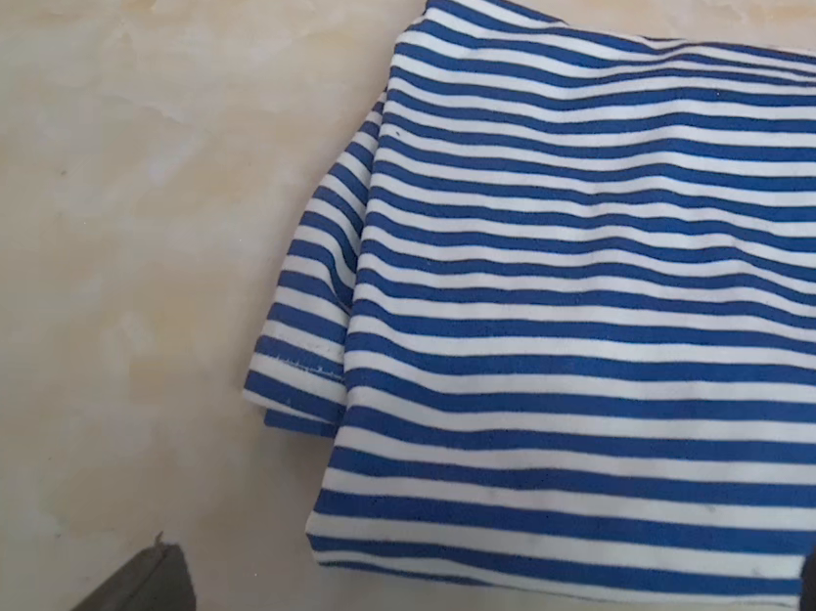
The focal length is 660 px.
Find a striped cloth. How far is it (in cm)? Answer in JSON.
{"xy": [650, 335], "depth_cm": 19.0}
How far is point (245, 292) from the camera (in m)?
0.20
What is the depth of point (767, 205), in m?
0.22
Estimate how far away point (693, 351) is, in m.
0.19
